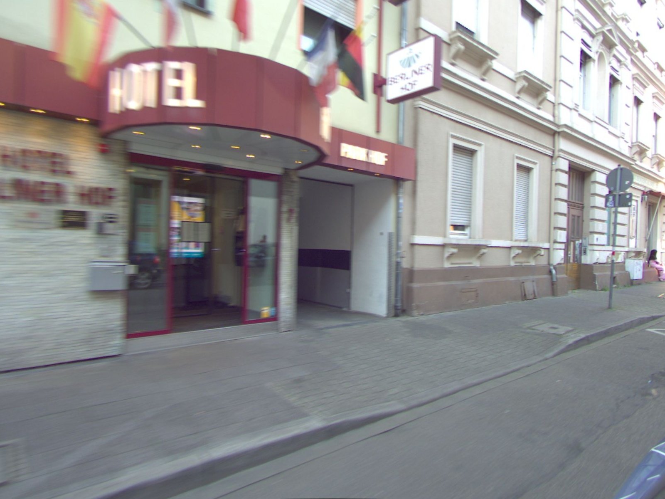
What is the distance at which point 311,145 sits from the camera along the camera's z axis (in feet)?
16.4

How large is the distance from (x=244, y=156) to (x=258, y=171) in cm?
34

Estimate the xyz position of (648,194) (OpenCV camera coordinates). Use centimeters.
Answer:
(1349, -224, 1757)

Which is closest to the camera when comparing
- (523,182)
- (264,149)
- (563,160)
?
(264,149)

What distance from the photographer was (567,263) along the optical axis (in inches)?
481

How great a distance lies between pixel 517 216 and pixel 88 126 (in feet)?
32.6

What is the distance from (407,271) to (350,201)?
188 cm

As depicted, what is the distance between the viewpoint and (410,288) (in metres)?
7.96

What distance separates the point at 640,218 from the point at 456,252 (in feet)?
43.9

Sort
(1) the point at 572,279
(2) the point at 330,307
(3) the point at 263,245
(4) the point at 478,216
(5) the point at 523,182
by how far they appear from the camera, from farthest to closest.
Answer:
(1) the point at 572,279 → (5) the point at 523,182 → (4) the point at 478,216 → (2) the point at 330,307 → (3) the point at 263,245

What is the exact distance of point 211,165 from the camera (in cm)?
544

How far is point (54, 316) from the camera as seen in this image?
4.36 m

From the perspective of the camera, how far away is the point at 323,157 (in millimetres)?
6310

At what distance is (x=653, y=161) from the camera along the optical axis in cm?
1827

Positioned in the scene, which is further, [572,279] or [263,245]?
[572,279]

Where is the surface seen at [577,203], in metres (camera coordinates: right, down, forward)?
(8.02, -1.44, 13.43)

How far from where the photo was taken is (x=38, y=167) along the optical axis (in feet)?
13.8

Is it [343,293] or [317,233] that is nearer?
[343,293]

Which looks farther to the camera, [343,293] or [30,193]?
[343,293]

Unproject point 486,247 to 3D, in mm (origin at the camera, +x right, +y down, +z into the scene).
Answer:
(3500, -50, 9380)

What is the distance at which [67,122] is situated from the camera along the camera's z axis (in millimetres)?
4389

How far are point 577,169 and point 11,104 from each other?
14.7 meters

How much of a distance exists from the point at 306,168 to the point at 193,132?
2862 millimetres
